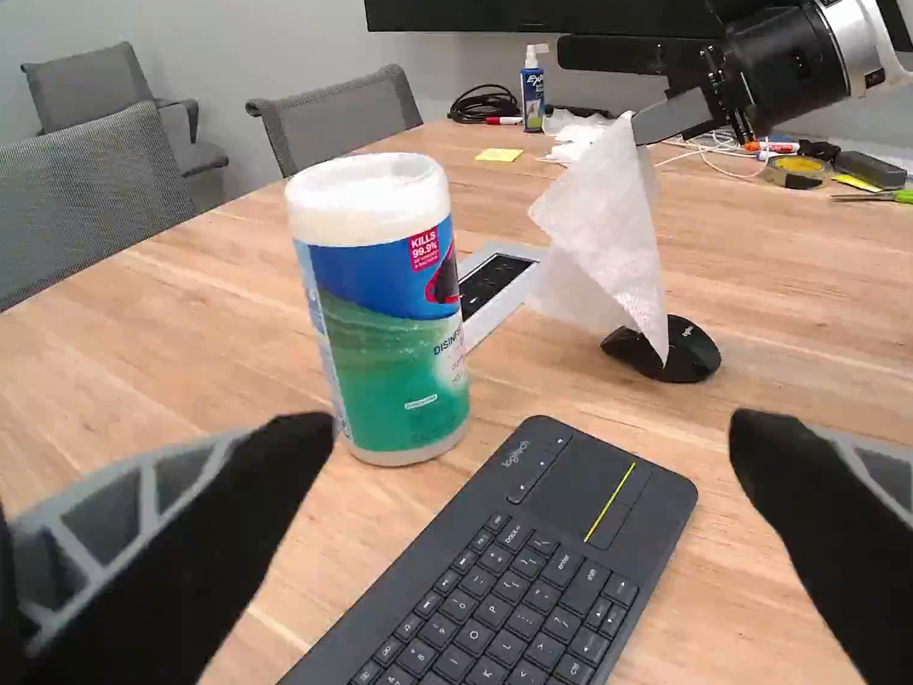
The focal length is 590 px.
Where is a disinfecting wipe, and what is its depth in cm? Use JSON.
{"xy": [370, 219], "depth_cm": 34.7}
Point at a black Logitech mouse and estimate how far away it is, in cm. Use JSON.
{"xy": [694, 354], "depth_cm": 50.6}
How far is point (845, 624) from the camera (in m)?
0.074
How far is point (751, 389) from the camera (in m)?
0.504
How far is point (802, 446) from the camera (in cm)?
8.7
